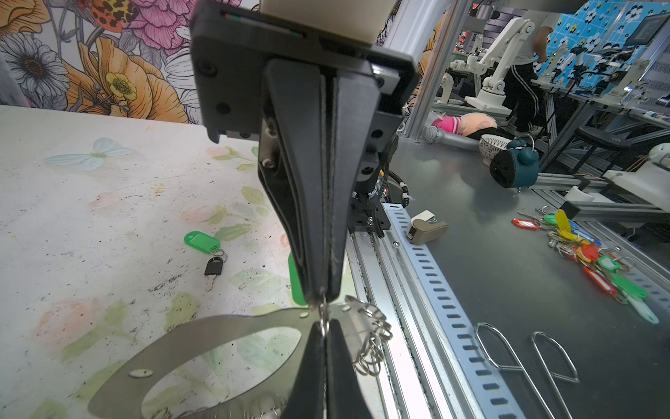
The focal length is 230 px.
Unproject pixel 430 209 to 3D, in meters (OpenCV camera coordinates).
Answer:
(0.194, 0.012, 0.445)

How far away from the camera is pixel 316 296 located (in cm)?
7.8

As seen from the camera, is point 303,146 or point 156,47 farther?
point 156,47

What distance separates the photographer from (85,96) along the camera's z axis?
1.913ft

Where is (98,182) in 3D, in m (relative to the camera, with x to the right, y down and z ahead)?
(-0.355, -0.029, 0.364)

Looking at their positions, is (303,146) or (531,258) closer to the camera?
(303,146)

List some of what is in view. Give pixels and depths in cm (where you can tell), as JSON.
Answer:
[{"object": "green tag", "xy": [200, 241], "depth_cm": 30.6}, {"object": "key ring", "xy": [215, 265]}]

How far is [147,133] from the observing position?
501 mm

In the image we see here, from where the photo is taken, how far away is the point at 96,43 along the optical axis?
528mm

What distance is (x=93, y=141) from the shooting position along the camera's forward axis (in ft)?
1.464

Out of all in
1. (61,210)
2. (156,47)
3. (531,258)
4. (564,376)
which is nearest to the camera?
(564,376)

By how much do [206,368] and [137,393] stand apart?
0.159 ft

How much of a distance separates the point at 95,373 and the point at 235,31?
0.871ft

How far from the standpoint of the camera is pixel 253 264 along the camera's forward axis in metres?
0.292

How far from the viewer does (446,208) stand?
456 millimetres

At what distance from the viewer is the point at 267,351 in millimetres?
222

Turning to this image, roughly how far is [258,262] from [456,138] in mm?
650

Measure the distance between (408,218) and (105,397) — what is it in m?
0.405
